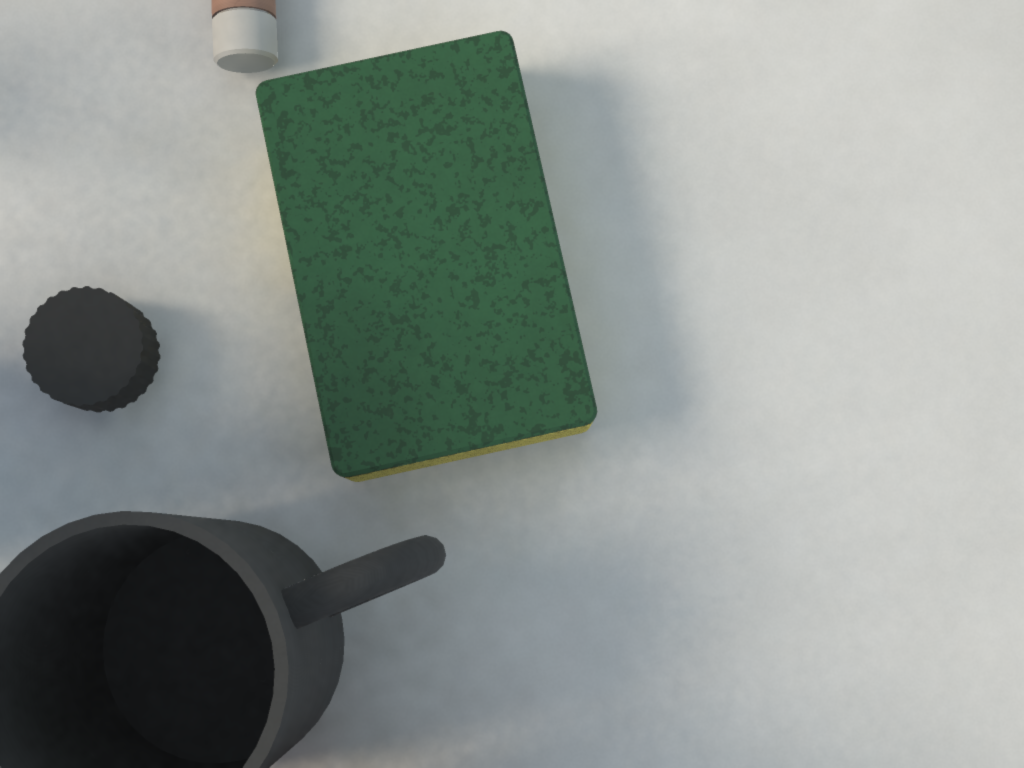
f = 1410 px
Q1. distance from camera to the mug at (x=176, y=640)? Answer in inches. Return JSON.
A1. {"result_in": 15.8}

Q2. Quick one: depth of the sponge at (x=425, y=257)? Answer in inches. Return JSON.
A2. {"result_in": 15.1}

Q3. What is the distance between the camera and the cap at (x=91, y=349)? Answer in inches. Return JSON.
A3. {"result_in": 15.6}

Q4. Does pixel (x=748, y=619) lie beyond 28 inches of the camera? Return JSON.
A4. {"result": false}

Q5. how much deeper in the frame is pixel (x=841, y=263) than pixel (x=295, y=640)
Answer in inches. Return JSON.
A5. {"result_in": 3.8}

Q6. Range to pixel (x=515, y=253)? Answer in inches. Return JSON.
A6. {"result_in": 15.1}

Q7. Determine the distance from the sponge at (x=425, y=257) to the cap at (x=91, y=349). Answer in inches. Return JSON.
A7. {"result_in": 3.9}

